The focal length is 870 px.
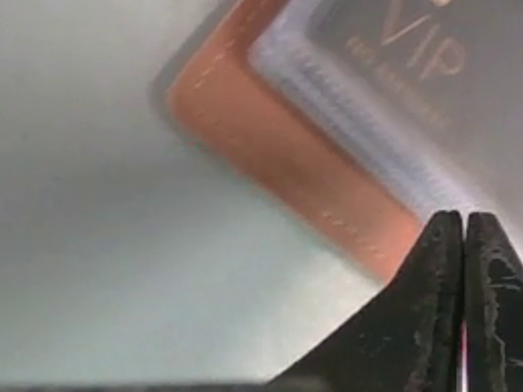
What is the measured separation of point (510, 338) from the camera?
0.288ft

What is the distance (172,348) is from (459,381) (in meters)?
0.07

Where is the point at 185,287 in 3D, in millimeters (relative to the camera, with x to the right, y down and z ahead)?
(-12, 15, 154)

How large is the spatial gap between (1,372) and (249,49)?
0.204 ft

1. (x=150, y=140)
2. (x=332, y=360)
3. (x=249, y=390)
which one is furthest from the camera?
(x=150, y=140)

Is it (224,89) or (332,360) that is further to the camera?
(224,89)

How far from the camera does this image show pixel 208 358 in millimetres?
157

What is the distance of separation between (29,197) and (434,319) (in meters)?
0.07

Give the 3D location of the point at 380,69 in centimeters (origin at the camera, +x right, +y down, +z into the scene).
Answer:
(2.1, -2.2, 15.2)

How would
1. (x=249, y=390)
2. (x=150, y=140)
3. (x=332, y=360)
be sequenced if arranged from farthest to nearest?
1. (x=150, y=140)
2. (x=332, y=360)
3. (x=249, y=390)

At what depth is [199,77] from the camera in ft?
0.49

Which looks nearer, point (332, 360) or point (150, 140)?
point (332, 360)

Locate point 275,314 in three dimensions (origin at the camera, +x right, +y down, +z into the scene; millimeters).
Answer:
(3, 21, 161)

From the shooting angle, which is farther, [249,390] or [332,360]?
[332,360]

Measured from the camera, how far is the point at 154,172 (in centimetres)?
15.0

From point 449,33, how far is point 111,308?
7.5cm

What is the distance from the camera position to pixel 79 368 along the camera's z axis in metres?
0.15

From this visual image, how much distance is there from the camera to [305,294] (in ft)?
0.54

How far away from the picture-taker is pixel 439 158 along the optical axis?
16.0 centimetres

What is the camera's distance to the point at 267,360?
162 millimetres

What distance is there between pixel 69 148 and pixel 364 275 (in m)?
0.06

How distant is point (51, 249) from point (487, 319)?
7.5 cm

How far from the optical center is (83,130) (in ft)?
0.47
